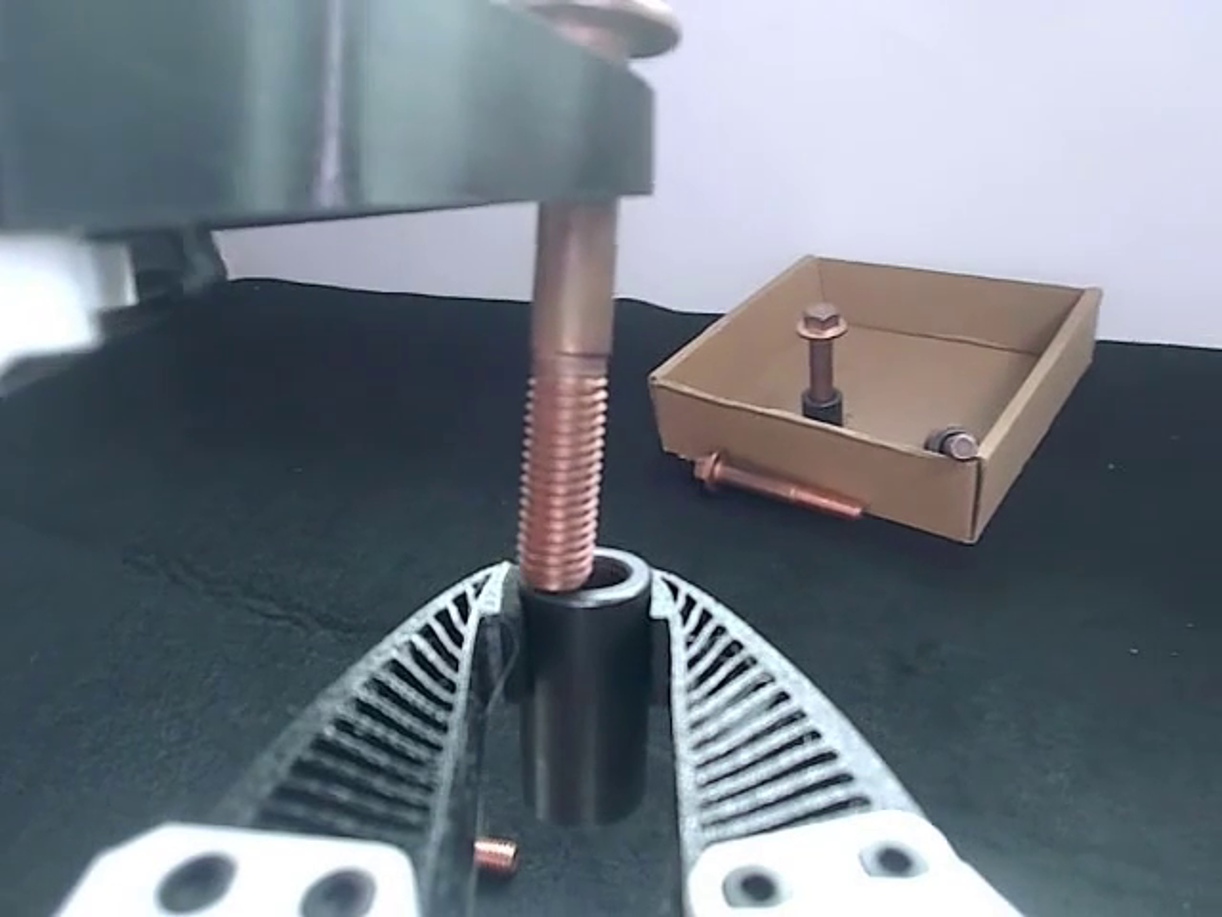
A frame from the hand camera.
What's the dark metal sleeve @ 587,648's width? In cm, please. Digits only.

1.8

Of the cardboard box and the dark metal sleeve @ 587,648, which lies nearer to the camera?

dark metal sleeve

What's the camera's distance to the copper bolt @ 711,469? In cm, please. Digits only.

41.4

